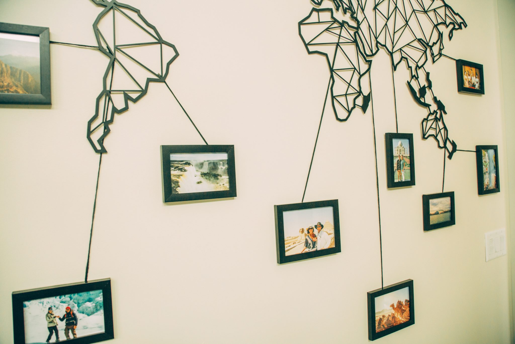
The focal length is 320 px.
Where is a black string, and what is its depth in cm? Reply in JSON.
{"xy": [377, 184], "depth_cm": 105.8}
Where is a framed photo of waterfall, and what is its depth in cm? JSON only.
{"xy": [198, 172], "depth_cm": 78.1}
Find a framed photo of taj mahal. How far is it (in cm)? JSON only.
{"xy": [399, 160], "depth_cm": 109.0}
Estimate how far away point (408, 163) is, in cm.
111.0
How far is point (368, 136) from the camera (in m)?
1.045
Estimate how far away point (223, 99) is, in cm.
82.8
